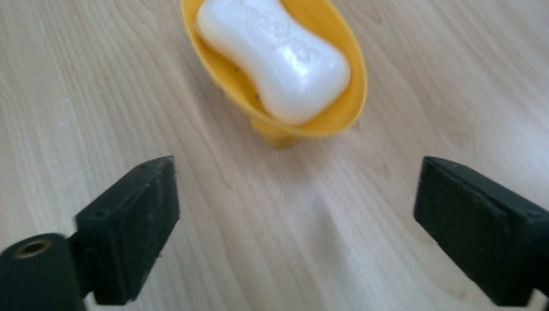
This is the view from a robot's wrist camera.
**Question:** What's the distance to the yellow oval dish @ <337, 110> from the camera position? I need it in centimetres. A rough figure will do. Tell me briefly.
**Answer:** Close to 14 cm.

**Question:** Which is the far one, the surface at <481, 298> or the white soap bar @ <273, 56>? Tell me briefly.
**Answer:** Farther: the surface at <481, 298>

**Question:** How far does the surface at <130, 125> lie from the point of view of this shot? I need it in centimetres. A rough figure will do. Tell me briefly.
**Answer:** The depth is 19 cm.

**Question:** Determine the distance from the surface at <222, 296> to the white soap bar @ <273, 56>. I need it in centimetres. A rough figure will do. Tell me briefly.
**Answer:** It comes to 13 cm.

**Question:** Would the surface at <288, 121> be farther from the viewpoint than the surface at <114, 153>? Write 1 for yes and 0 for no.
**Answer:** 0

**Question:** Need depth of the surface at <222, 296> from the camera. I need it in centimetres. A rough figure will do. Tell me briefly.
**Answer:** About 16 cm.

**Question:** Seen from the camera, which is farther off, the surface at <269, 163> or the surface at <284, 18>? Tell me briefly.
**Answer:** The surface at <269, 163> lies farther out.

